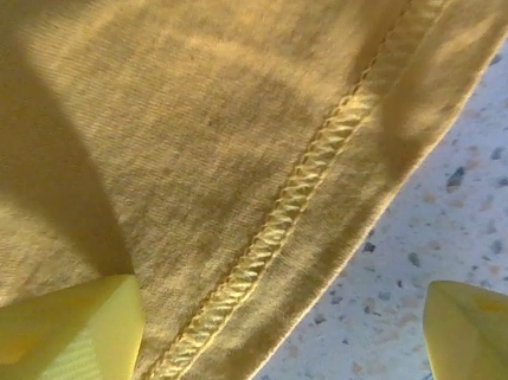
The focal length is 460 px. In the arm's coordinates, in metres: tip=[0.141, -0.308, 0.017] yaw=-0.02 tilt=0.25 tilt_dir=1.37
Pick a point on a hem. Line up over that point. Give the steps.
Hem: at (306, 182)
Spot straight below the gripper: (281, 288)
Offset right in the picture ≈ 0.005 m
Offset up in the picture ≈ 0.024 m
Picture right, in the arm's axes = (cos(yaw), sin(yaw)) = (cos(-0.02), sin(-0.02)) = (1.000, -0.020)
Picture up, in the arm's axes = (-sin(yaw), cos(yaw)) = (0.020, 1.000)
Move = offset right × picture right + offset up × picture up = 0.005 × (1.000, -0.020) + 0.024 × (0.020, 1.000) = (0.005, 0.024) m
Target = tip + move = (0.141, -0.308) + (0.005, 0.024) = (0.146, -0.284) m
Distance to move = √(0.005² + 0.024²) = 0.025 m
Lined up before the move (within 0.02 m)? 0.025 ≥ 0.02, so no
